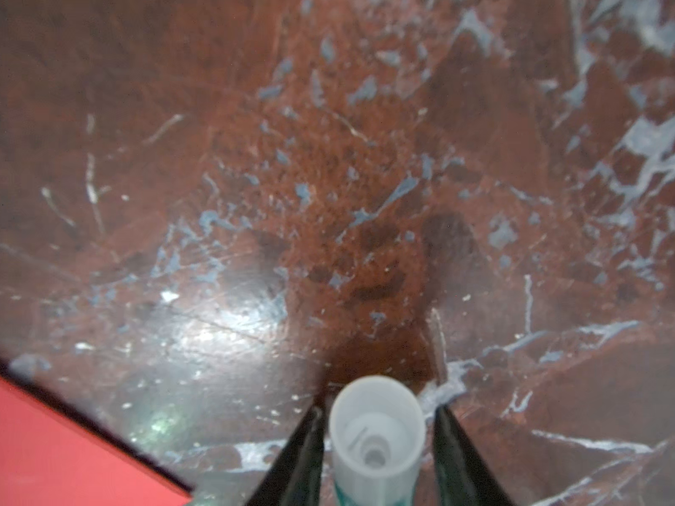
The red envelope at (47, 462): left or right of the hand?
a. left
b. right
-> a
